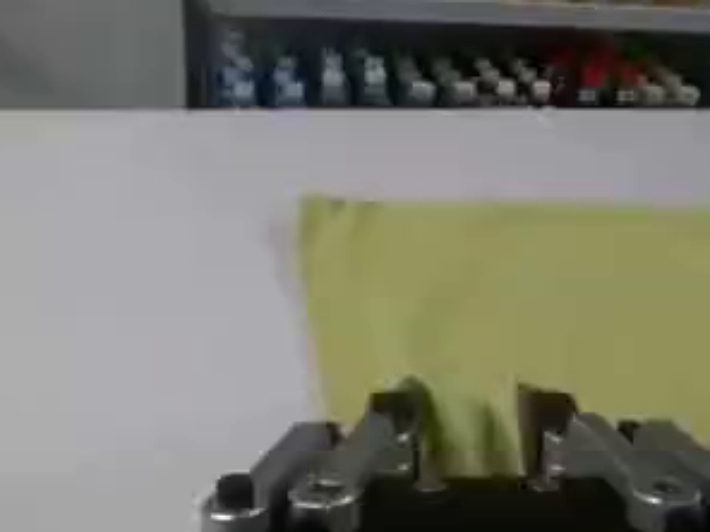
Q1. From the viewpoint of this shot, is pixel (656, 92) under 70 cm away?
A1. no

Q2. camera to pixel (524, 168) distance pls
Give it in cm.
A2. approximately 46.0 cm

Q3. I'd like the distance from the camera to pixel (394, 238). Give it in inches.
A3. approximately 14.8 in

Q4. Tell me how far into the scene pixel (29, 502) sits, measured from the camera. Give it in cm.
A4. approximately 23.3 cm

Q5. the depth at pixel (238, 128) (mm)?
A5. approximately 495 mm

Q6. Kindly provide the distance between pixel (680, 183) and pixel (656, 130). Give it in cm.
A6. approximately 9.4 cm

